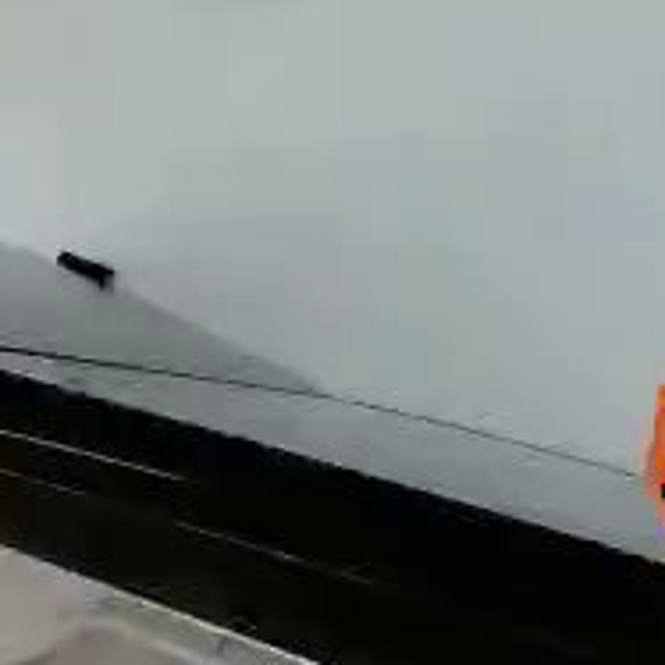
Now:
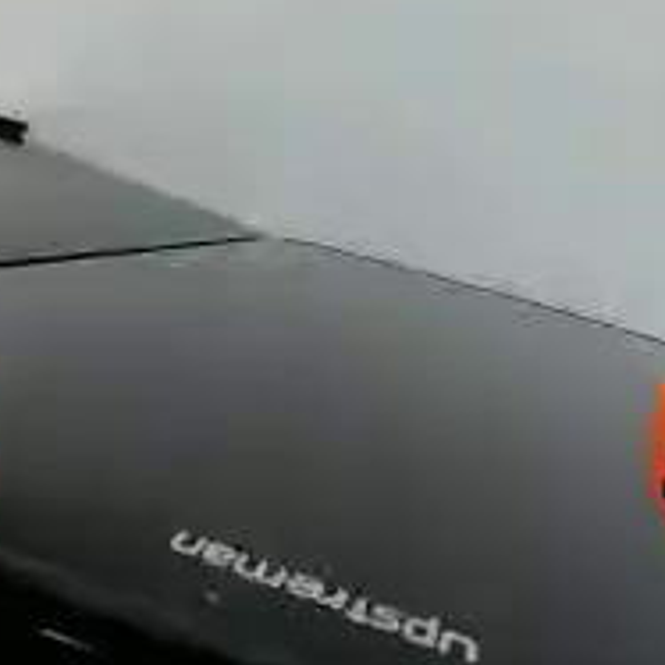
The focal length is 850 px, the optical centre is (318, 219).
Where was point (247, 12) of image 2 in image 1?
[332, 189]
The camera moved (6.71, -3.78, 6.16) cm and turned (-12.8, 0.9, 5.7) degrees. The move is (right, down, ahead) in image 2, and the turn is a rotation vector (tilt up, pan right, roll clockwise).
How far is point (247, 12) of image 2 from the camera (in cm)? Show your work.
Same point in image 1: (332, 189)
Lens distortion: small
With the camera's turn undone = (332, 189) rotated by (12.8, -0.9, -5.7) degrees = (306, -6)
Shift in x = 306 - 247 = 59 px
Pixels from centre = 306 - 318 = -12 px
Depth = (focal length · move right - pixels from centre · move ahead) / shift = (850 · 6.71 - (-12) · 6.16) / 59 = (5703.5 - (-73.92)) / 59 = 5777.42 / 59 = 97.9 cm
